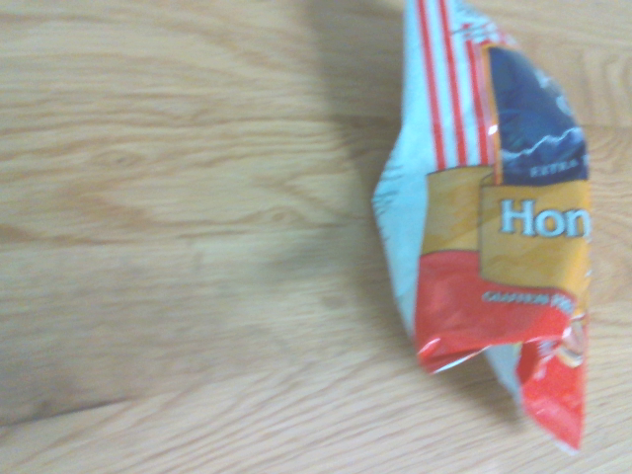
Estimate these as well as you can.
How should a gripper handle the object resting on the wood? It should grasp the flexible packet gently, so as not to tear the packaging or crush any contents.
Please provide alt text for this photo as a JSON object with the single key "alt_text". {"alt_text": "A colourful plastic packet with red and white stripes and a partly visible label beginning with 'Hon', on a light wood-grain surface."}
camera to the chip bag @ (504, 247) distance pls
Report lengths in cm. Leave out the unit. 20.9
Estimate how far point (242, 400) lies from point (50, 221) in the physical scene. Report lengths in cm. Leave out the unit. 8.4
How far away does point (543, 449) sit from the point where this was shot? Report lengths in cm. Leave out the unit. 26.1
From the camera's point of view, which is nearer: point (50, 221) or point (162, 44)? point (50, 221)
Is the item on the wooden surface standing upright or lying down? It is lying down on the wooden surface.
